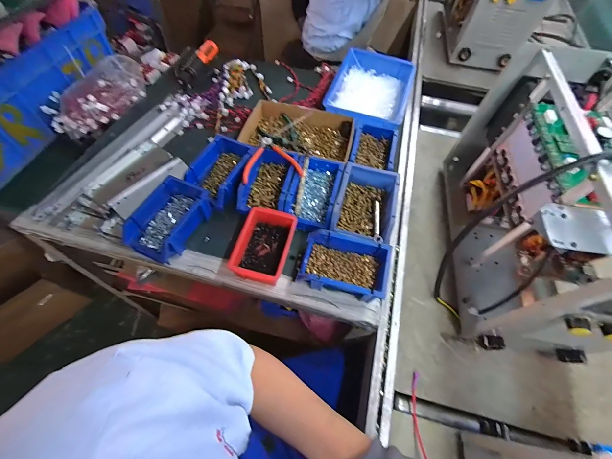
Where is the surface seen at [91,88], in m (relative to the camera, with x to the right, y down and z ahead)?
(-0.548, -0.360, 0.710)

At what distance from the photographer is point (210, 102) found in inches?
31.58

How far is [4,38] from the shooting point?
0.63 m

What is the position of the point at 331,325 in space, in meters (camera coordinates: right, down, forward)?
(0.065, 0.249, 0.721)

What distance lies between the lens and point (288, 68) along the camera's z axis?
0.93 metres

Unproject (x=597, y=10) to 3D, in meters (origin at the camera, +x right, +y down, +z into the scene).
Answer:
(1.457, -1.097, 1.390)

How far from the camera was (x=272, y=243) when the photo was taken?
58.6 cm

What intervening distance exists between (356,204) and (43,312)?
128.3 centimetres

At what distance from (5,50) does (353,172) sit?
829 millimetres

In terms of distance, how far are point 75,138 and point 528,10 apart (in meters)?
1.35

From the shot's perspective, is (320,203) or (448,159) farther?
(448,159)

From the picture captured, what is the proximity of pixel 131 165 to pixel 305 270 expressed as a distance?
45.1cm

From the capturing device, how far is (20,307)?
3.337 ft

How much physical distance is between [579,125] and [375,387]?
1.689 ft

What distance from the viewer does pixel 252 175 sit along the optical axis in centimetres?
62.7

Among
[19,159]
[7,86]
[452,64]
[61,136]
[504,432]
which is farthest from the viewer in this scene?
[452,64]

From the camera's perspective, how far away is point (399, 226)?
2.188 ft

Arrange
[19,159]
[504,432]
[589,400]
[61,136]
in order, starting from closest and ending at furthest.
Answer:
[504,432] → [589,400] → [19,159] → [61,136]

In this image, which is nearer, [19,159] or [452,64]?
[19,159]

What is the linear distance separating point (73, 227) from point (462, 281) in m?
0.81

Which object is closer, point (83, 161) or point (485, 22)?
point (83, 161)

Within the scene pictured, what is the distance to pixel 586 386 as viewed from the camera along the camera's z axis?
0.52 m

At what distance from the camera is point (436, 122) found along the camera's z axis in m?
1.25
